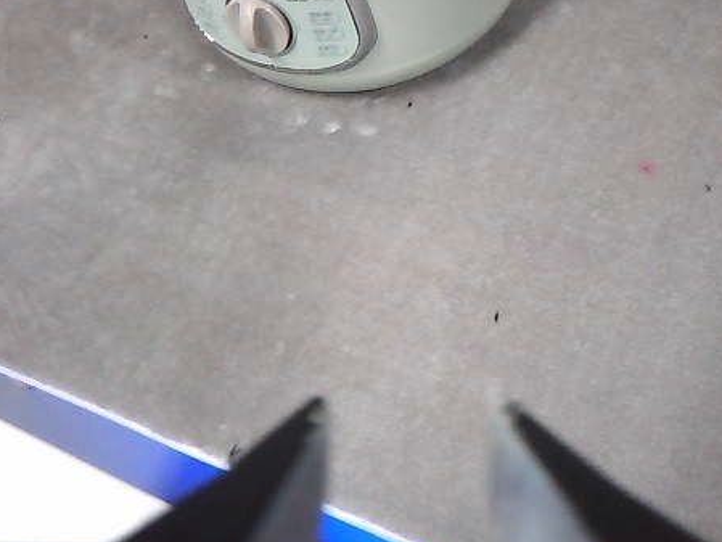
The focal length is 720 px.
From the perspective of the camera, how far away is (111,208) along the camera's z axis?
0.490 metres

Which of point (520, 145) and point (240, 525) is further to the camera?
point (520, 145)

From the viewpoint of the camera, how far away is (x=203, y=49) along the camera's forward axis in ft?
1.770

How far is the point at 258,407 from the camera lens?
40.9 centimetres

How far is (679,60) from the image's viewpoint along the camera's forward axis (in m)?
0.457

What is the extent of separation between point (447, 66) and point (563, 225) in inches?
5.75

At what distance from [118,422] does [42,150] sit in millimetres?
212

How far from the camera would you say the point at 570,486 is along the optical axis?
9.5 cm

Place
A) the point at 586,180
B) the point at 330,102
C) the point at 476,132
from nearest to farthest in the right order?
the point at 586,180
the point at 476,132
the point at 330,102

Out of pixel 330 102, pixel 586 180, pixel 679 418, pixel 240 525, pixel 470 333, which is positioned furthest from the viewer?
pixel 330 102

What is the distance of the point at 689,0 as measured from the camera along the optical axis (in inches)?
18.80

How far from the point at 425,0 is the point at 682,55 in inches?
7.01

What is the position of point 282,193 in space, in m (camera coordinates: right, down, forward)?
(-0.050, -0.050, 0.471)

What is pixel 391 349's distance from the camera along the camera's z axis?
16.09 inches

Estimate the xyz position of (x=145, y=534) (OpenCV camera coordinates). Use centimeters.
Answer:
(-2.4, 3.0, 8.4)

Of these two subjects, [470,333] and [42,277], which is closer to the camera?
[470,333]

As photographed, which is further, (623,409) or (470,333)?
(470,333)

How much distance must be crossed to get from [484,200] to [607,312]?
0.102 m

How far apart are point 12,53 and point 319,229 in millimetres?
297

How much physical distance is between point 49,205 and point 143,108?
0.092m

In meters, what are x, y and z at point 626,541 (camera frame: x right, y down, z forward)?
(0.030, 0.031, 0.081)

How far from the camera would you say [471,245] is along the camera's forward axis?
1.405 feet

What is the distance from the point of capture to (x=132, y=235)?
0.477 m
